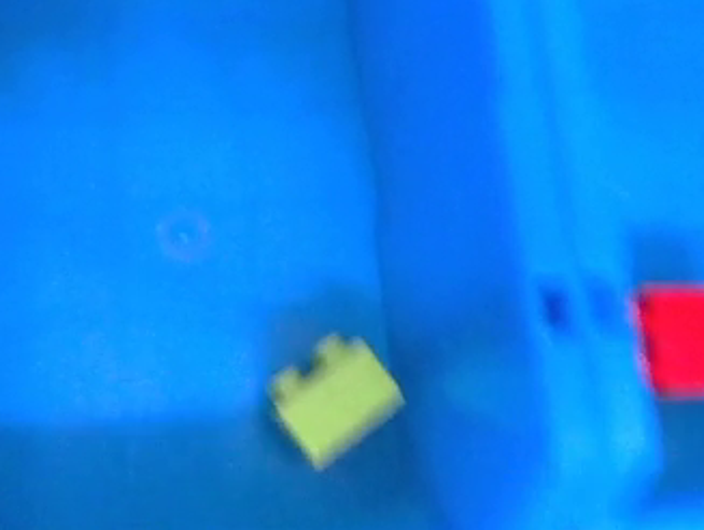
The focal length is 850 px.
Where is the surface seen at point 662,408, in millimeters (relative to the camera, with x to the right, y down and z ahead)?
(106, 49, 290)

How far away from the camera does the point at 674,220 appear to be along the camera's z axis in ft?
1.00

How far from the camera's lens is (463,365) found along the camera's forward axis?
0.684 ft

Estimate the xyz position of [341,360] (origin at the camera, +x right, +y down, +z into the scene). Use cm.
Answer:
(-0.3, 2.7, 24.0)

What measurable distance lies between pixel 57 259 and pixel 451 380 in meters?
0.13

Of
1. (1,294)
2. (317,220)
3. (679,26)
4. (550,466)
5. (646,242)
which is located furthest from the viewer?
(679,26)

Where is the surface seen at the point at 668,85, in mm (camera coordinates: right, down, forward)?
(119, -68, 318)

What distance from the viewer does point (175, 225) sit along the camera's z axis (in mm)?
271

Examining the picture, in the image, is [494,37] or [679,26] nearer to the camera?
[494,37]

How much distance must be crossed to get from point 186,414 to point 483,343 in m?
0.11

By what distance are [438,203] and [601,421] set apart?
75 mm

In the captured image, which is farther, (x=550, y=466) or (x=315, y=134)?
(x=315, y=134)

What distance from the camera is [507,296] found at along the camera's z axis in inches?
7.13

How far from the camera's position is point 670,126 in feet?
1.03

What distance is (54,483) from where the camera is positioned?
0.810ft

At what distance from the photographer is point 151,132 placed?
276 mm

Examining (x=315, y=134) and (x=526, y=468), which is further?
(x=315, y=134)

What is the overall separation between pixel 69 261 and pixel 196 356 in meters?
0.05

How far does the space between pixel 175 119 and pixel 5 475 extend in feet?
0.40

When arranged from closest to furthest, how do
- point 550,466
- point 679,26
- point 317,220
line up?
point 550,466
point 317,220
point 679,26

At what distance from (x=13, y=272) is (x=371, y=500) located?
0.431ft

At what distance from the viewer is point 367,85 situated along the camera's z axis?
0.28 metres

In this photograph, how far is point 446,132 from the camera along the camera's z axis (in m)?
0.21
